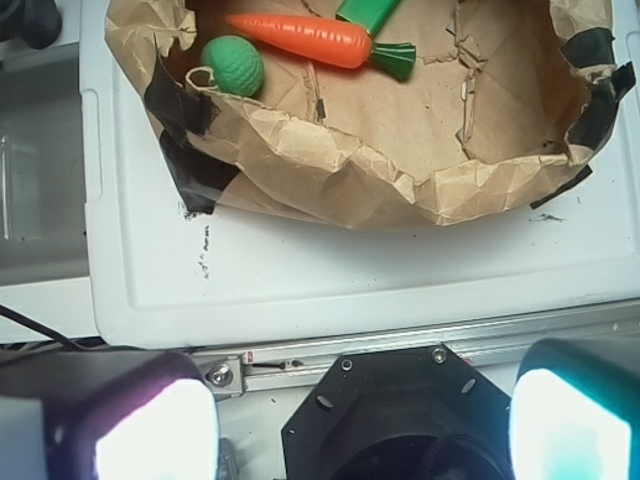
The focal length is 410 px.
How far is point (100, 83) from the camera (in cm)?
28.9
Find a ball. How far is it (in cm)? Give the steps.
Pixel: (233, 66)
Opposite edges: (200, 56), (264, 72)
Size in the image = √((264 − 200)² + (72 − 56)²) = 66 px
Real size ≈ 3.9 cm
Depth = focal length × real size ÷ size in the image = 410 × 3.9 ÷ 66 = 24.2 cm
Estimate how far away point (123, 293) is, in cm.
27.9
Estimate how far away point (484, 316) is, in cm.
27.1
